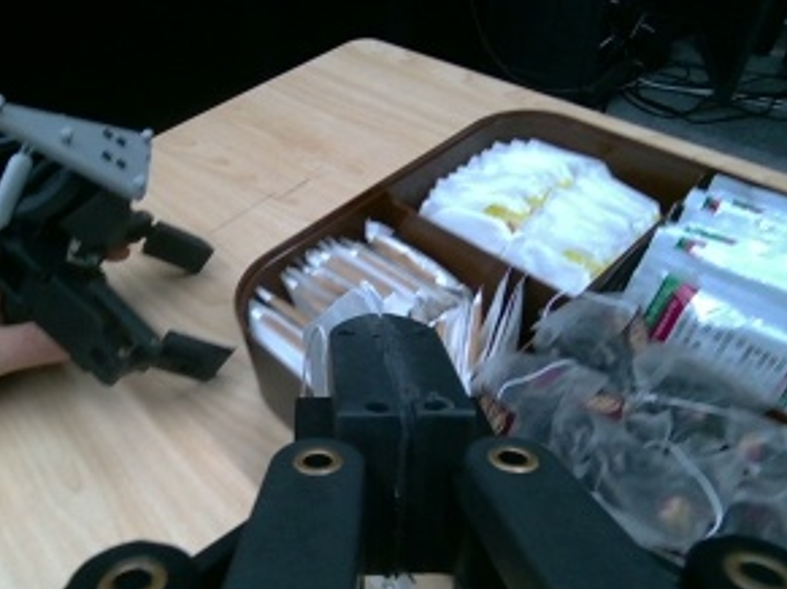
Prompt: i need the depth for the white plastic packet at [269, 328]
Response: 11.1 in.

